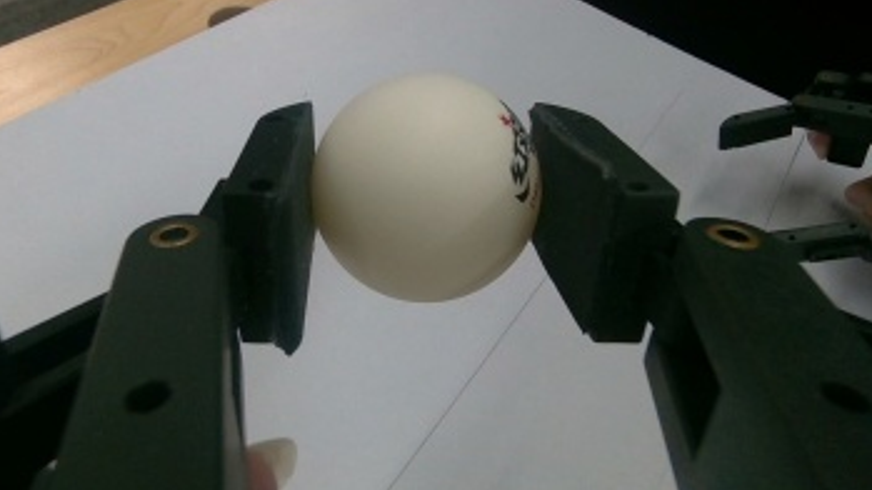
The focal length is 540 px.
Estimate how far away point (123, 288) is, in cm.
6.5
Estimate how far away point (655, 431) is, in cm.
25.8
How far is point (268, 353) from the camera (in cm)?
25.5
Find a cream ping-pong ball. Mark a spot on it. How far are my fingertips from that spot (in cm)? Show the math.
Where the fingertips would meet: at (410, 170), depth ≈ 10.8 cm
Cream ping-pong ball: at (426, 188), depth ≈ 9.0 cm
Forward = object depth - fingertip depth = 9.0 - 10.8 = -1.8 cm
Right of the fingertips ≈ 0.2 cm
Down from the fingertips ≈ 0.4 cm
Straight-line distance = sqrt(forward^2 + right^2 + down^2) = sqrt((-1.8)^2 + 0.2^2 + 0.4^2) = 1.9 cm
